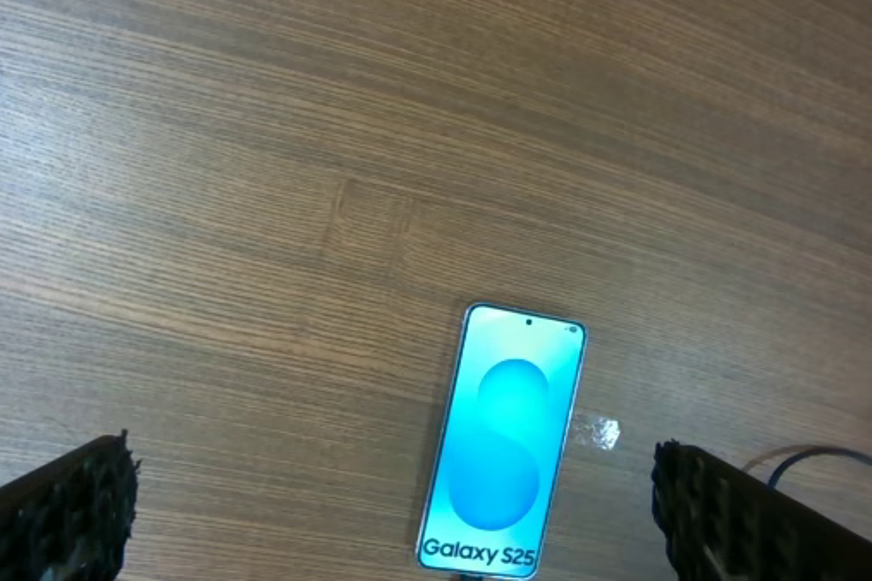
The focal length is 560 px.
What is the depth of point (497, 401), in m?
0.300
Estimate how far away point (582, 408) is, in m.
0.319
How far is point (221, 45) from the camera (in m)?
0.275
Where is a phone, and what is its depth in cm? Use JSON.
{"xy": [520, 351], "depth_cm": 30.1}
